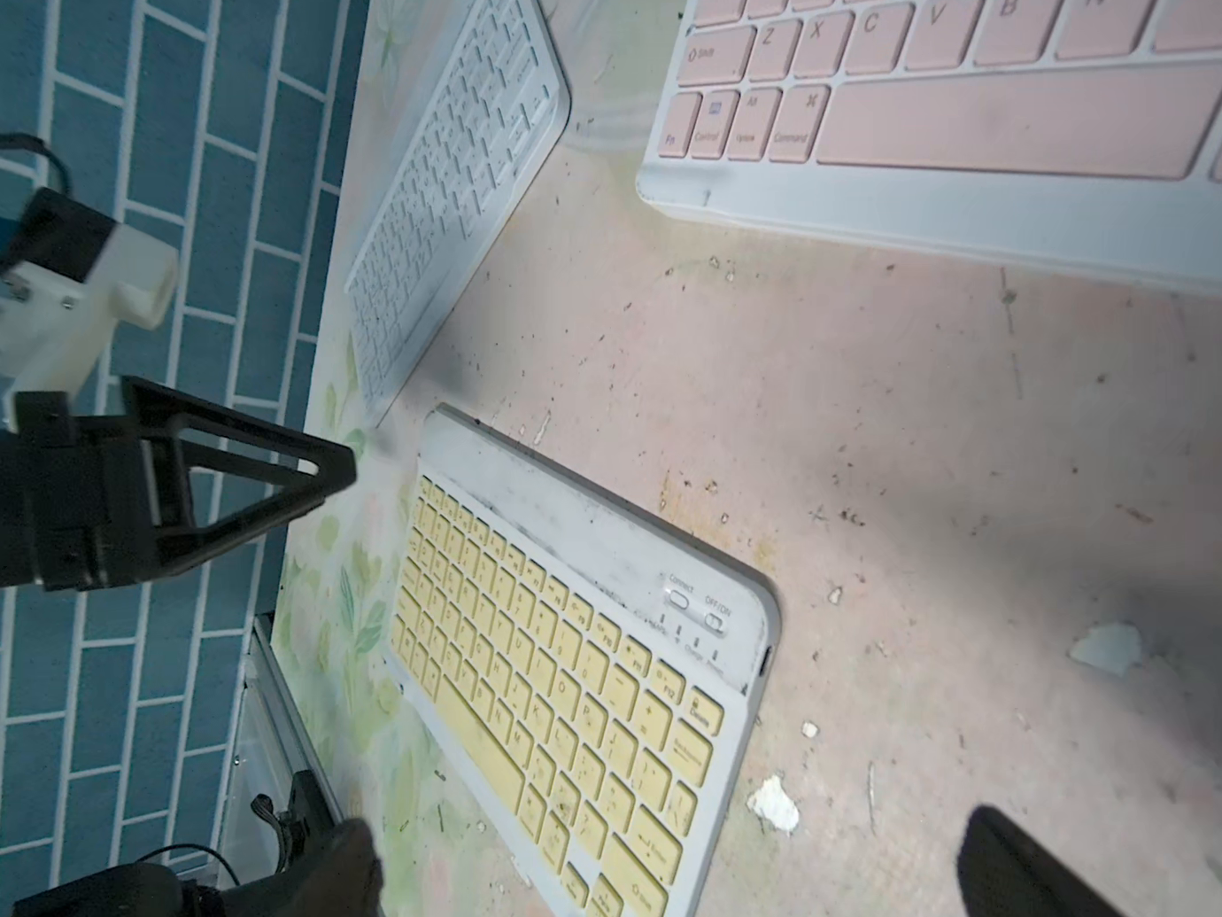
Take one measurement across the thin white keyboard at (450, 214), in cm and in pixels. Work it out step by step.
Real size ≈ 25.7 cm
Edge pixels: (366, 420), (537, 4)
Apparent size = sqrt((537 - 366)^2 + (420 - 4)^2) = 450 px
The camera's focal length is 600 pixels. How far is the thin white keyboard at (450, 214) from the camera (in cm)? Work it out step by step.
Depth = focal length * real size / apparent size = 600 * 25.7 / 450 = 34.3 cm
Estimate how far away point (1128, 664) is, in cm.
12.0
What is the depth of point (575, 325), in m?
0.26
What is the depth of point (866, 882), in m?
0.15
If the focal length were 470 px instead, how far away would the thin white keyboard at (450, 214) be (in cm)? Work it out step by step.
Depth = focal length * real size / apparent size = 470 * 25.7 / 450 = 26.8 cm
